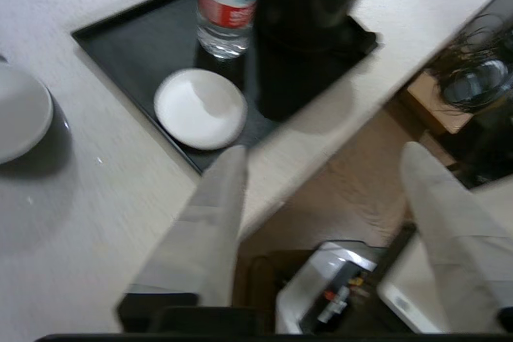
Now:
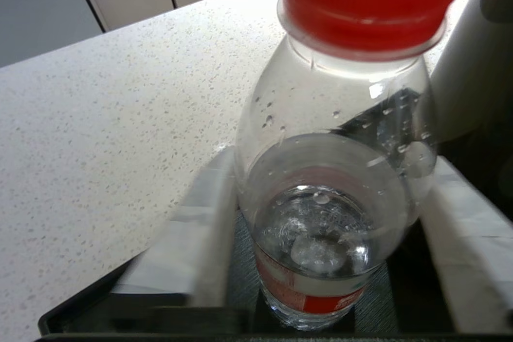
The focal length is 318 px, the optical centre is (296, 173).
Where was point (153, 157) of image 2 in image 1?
out of view
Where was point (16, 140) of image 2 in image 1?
out of view
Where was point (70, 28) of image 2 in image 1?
out of view
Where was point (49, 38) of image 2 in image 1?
out of view
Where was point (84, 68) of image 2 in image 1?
out of view
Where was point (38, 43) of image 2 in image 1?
out of view
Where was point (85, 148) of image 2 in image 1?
out of view
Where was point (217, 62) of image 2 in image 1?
out of view
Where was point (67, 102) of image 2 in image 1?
out of view
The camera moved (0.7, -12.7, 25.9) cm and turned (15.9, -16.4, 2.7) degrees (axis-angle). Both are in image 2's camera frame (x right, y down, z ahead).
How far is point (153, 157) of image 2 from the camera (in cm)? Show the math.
In image 1: out of view, so can't triangulate
Estimated depth ≈ 30.7 cm
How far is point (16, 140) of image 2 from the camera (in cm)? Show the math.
In image 1: out of view, so can't triangulate
Estimated depth ≈ 31.1 cm
